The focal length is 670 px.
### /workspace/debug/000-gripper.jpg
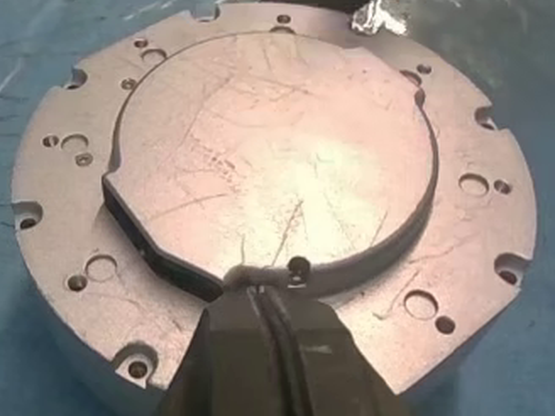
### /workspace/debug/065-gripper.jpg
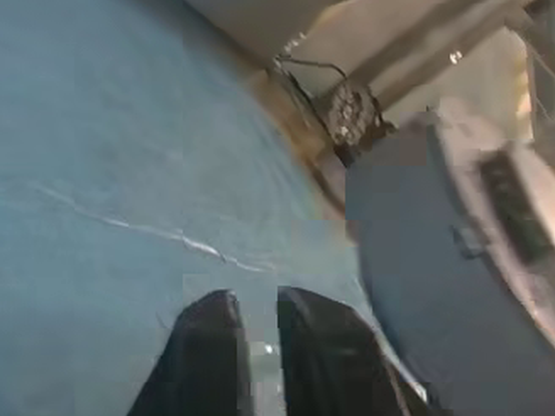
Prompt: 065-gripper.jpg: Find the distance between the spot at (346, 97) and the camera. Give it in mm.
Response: 935

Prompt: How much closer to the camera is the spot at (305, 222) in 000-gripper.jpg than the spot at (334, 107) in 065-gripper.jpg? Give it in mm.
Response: 804

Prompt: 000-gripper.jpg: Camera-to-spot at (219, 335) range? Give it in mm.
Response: 86

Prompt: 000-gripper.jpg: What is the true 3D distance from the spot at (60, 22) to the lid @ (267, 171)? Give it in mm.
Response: 117

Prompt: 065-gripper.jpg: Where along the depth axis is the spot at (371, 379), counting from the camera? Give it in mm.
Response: 74

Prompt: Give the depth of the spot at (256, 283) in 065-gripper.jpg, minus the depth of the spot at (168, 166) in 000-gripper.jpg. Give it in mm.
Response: 279

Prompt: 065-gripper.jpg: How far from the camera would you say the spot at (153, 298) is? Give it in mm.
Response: 272

